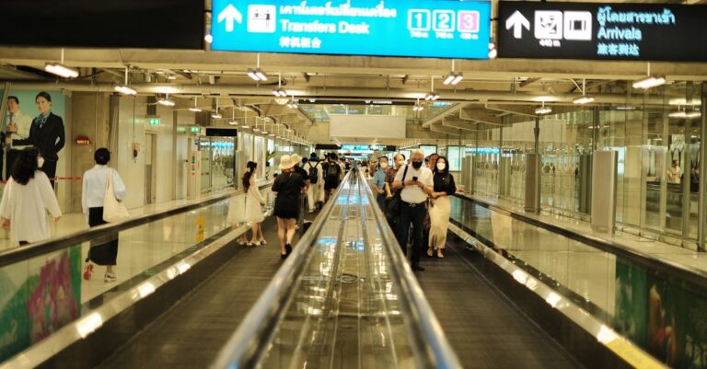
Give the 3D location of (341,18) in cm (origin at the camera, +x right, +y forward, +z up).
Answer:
(-16, 898, 220)

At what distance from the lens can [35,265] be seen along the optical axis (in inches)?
187

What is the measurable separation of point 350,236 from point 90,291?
447 cm

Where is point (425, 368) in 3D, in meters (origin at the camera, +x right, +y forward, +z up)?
(0.25, 2.37, -0.64)

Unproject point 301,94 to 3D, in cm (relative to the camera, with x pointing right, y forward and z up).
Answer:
(-132, 1714, 228)

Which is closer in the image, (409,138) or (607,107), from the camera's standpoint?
(607,107)

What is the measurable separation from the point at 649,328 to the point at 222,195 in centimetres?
857

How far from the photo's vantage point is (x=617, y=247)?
5391 millimetres

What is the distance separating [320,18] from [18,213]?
4.40 m

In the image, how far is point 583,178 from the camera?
21.3 m

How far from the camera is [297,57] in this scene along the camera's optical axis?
1199 cm

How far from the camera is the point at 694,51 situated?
8.85 metres

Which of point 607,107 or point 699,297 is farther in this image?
point 607,107

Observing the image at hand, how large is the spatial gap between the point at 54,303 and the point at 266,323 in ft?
9.39

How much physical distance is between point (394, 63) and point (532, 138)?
15693 mm

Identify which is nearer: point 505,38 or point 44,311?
point 44,311

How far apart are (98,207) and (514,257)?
533cm

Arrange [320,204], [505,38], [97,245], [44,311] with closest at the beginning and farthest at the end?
[44,311] → [97,245] → [505,38] → [320,204]

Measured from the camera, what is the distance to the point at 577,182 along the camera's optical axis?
21.7 metres

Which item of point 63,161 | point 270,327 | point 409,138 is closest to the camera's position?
point 270,327

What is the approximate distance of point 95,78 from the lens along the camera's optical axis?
16250 millimetres

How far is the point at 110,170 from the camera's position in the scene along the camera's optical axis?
800cm

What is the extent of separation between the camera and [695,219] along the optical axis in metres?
15.1
